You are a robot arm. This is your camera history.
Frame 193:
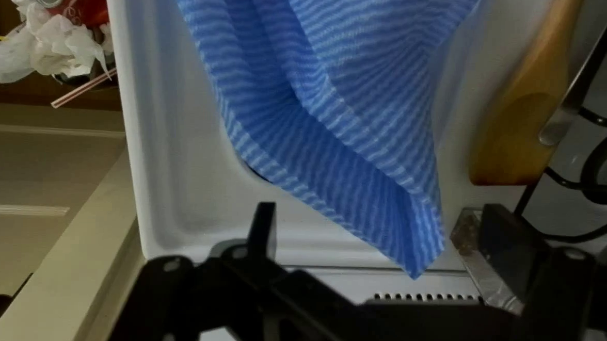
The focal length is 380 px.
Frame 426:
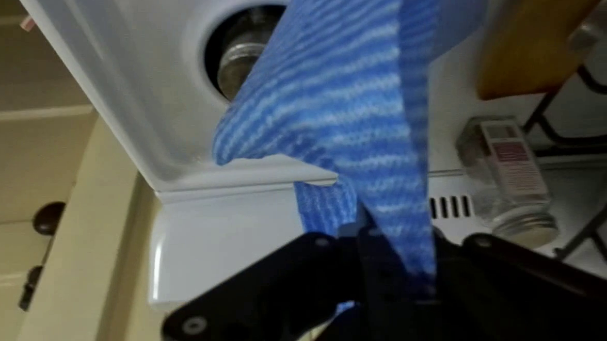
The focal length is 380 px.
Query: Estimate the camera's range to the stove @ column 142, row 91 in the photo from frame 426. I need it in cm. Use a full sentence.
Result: Seen from the camera, the stove @ column 142, row 91 in the photo from frame 426 lies at a depth of 29.8 cm.
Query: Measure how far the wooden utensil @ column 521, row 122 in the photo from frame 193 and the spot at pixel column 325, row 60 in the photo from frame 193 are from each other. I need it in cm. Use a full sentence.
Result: The Euclidean distance from the wooden utensil @ column 521, row 122 in the photo from frame 193 to the spot at pixel column 325, row 60 in the photo from frame 193 measures 19.2 cm.
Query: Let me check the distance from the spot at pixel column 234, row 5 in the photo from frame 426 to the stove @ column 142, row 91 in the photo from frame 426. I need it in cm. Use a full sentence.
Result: Measured in 3D, the distance from the spot at pixel column 234, row 5 in the photo from frame 426 to the stove @ column 142, row 91 in the photo from frame 426 is 10.7 cm.
